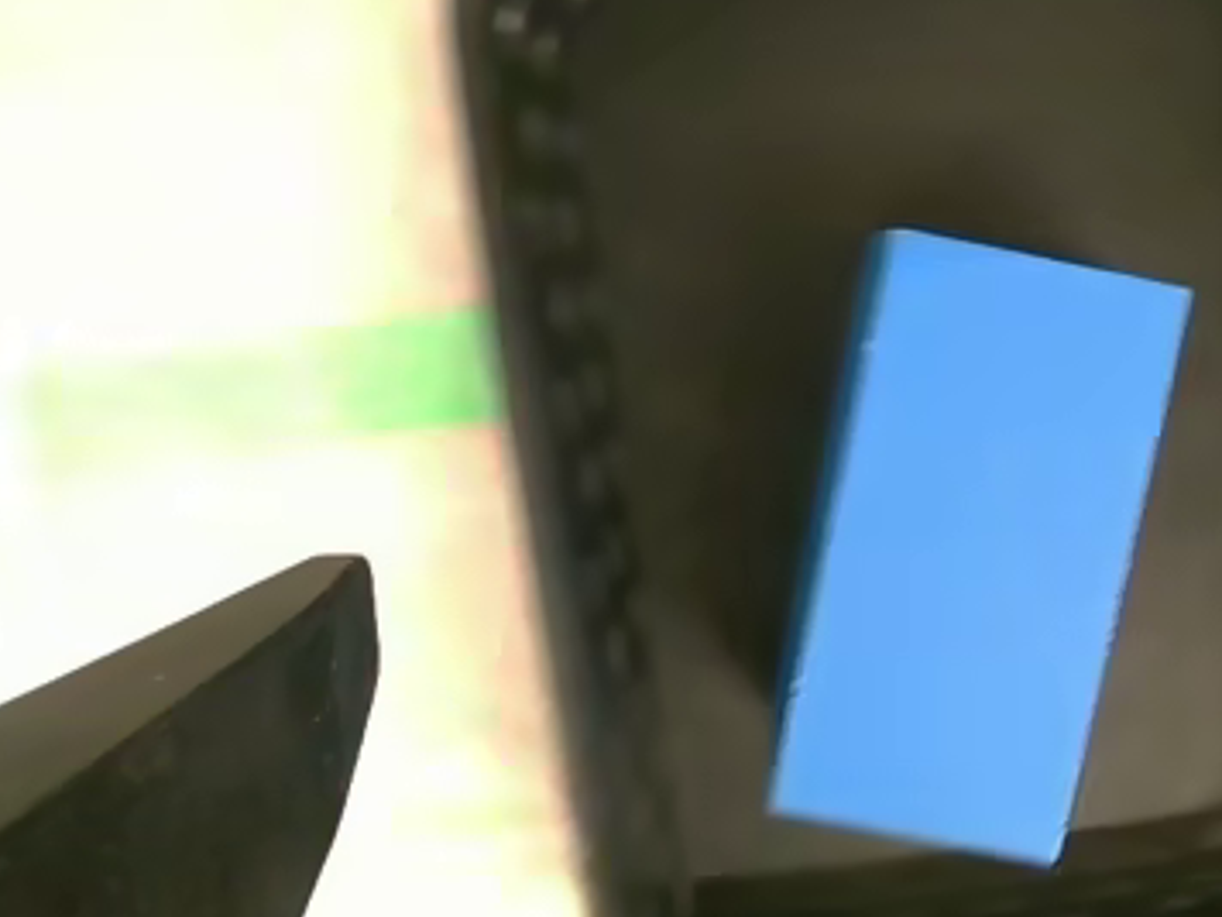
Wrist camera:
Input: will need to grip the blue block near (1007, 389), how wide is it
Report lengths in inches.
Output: Approximately 1.6 in.
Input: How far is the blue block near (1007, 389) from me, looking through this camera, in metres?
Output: It's 0.176 m away.
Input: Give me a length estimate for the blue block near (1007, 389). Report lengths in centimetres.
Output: I make the blue block near (1007, 389) about 8.0 cm.
